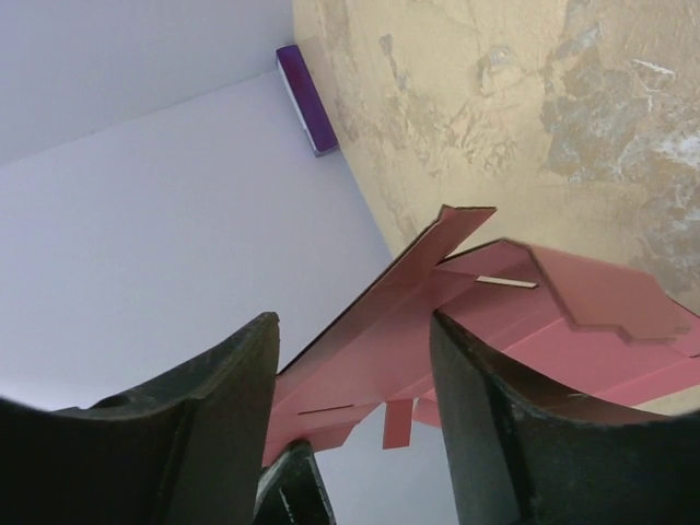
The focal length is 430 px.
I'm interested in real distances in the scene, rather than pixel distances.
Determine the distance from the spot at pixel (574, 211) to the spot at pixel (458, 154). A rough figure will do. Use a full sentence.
distance from the spot at pixel (574, 211) to the spot at pixel (458, 154) is roughly 133 millimetres

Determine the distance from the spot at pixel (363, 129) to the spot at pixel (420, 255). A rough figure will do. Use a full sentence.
distance from the spot at pixel (363, 129) to the spot at pixel (420, 255) is roughly 504 millimetres

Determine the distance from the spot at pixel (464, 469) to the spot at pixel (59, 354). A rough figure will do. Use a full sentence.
distance from the spot at pixel (464, 469) to the spot at pixel (59, 354) is roughly 815 millimetres

